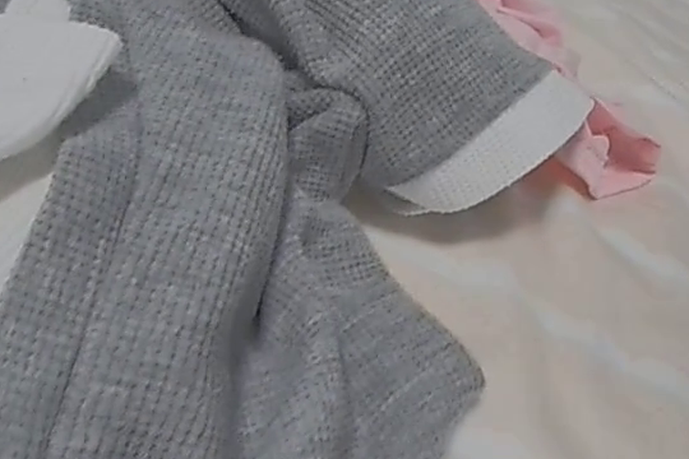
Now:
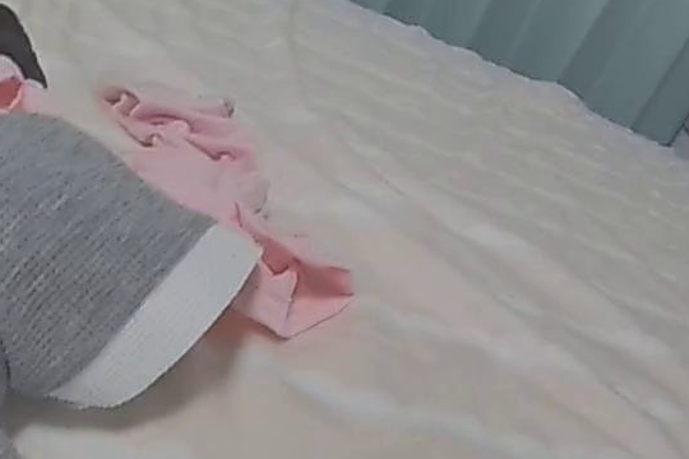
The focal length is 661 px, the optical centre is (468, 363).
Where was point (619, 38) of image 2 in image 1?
out of view
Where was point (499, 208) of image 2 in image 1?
out of view
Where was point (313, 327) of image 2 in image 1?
[619, 193]
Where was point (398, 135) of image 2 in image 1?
[687, 46]
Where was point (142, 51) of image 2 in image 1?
out of view
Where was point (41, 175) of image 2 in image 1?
out of view
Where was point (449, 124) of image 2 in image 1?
out of view
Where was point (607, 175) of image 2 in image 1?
out of view
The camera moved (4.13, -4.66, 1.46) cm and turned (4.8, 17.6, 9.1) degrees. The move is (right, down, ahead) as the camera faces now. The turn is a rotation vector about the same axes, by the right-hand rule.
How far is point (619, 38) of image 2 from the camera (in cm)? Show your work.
Match in image 1: out of view, so can't triangulate
Depth: about 129.5 cm
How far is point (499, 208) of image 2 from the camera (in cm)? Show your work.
Match in image 1: out of view, so can't triangulate
Depth: about 57.5 cm
